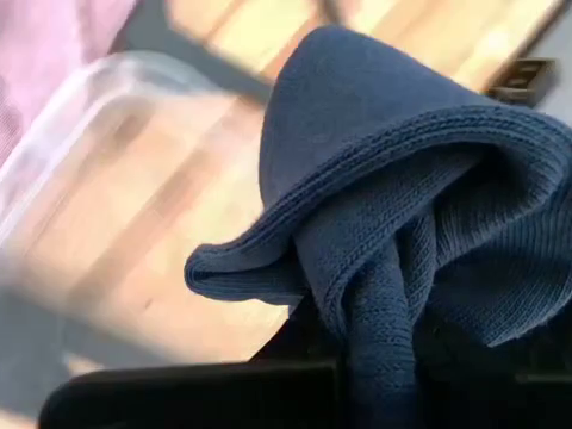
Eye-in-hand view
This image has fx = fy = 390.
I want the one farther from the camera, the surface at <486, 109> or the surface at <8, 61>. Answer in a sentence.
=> It's the surface at <8, 61>.
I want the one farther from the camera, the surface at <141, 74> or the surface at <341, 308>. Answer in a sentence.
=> It's the surface at <141, 74>.
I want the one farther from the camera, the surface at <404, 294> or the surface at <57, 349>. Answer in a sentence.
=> It's the surface at <57, 349>.
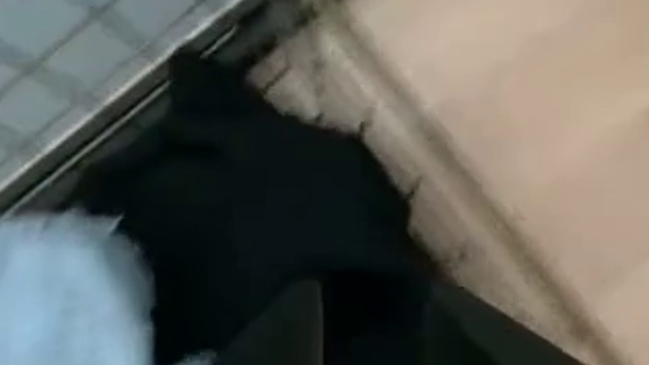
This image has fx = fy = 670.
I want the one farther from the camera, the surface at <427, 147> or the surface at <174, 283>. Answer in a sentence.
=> It's the surface at <427, 147>.
